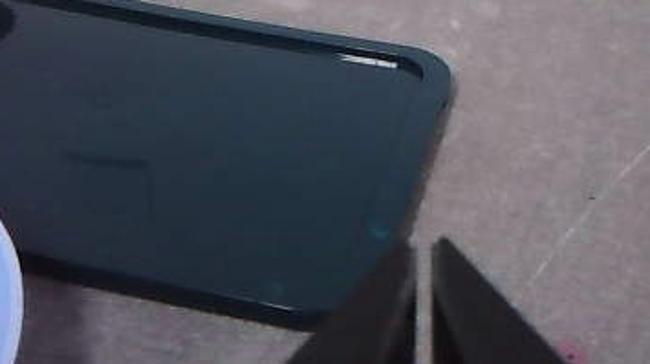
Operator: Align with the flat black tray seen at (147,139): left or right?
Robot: The flat black tray seen at (147,139)? left.
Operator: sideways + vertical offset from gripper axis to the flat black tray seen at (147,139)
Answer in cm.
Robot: You'd move 10.6 centimetres left and 7.1 centimetres down.
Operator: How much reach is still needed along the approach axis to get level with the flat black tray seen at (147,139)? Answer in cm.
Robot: Something like 18.6 centimetres.
